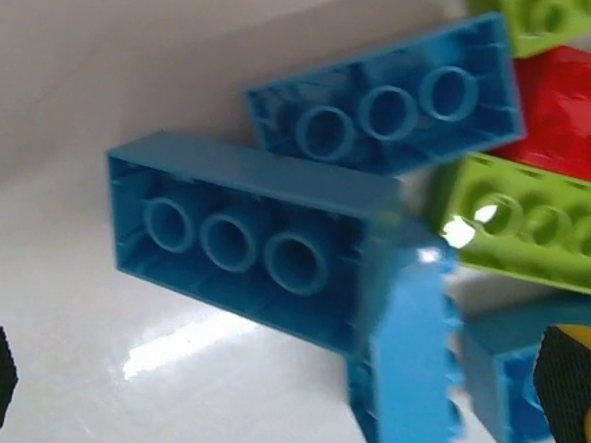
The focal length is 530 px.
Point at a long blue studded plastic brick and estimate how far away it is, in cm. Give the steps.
Location: (265, 237)
Edge pixels: (229, 310), (262, 153)
Span in the image = sqrt((262 - 229)^2 + (310 - 153)^2) = 160 px
Physical span: about 3.5 cm
Distance = focal length * physical span / span in the image = 530 * 3.5 / 160 = 11.6 cm
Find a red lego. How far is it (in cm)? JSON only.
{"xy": [586, 101], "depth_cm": 13.8}
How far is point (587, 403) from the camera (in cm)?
7.9
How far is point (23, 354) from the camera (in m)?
0.147
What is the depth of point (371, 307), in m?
0.103
